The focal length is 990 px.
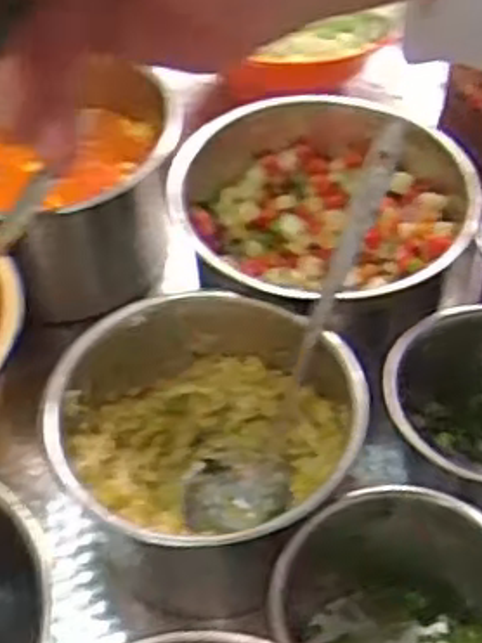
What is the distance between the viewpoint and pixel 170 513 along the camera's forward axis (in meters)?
0.544

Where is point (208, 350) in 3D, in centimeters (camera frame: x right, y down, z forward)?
(-1.7, 1.7, 56.7)

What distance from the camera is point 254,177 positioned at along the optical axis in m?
0.651

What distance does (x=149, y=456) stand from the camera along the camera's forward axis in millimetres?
571

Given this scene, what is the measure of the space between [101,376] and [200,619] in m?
0.139

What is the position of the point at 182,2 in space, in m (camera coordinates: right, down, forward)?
(-0.015, -0.084, 0.268)

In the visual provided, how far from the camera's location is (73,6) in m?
0.262

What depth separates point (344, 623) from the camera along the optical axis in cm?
51.2

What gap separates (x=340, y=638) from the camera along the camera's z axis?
507 mm

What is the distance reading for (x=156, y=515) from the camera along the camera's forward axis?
53.9 centimetres

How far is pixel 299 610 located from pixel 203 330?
161mm

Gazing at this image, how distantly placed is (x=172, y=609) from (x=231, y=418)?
0.369 feet

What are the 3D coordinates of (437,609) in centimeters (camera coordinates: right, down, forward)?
(10.5, 15.4, 51.6)

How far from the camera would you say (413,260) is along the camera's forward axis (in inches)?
24.31

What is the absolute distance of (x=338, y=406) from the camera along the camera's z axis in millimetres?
540

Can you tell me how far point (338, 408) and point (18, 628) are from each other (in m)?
0.202

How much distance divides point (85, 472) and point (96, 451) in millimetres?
14
